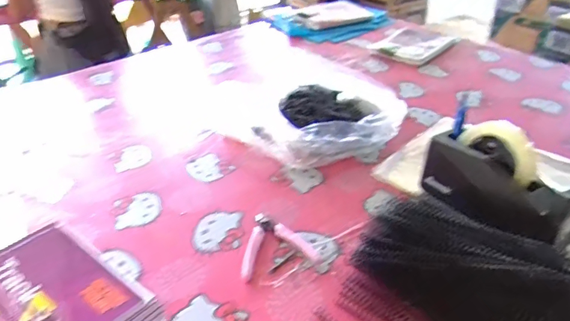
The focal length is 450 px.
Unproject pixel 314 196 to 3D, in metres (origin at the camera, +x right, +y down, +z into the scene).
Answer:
(0.045, 0.056, 0.690)

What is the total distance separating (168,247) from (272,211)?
160mm

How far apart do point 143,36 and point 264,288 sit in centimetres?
245.2

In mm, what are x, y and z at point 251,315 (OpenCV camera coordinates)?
(-39, 181, 522)

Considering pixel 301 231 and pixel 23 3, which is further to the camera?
pixel 23 3

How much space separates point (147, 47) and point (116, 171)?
6.403 feet

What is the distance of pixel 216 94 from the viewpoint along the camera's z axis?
1026mm

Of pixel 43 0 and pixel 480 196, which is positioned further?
pixel 43 0

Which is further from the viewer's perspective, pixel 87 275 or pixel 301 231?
pixel 301 231

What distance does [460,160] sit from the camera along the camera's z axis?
618mm

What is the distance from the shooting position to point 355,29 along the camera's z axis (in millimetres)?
1380

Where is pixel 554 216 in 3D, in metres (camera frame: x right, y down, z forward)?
(0.321, 0.066, 0.534)

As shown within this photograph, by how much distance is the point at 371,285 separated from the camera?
54.7cm

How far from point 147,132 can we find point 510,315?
28.34 inches

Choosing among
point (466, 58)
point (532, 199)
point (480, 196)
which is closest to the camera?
point (532, 199)

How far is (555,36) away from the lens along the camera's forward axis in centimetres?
175.3

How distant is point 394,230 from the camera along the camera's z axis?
1.742ft

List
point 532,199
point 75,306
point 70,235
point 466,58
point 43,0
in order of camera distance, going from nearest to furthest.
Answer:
point 75,306 → point 70,235 → point 532,199 → point 466,58 → point 43,0

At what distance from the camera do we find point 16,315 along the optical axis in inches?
13.84

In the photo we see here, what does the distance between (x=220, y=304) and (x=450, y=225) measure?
287mm

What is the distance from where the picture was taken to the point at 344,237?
0.617 m

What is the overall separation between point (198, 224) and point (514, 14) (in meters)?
2.259

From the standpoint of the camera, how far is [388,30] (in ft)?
4.420
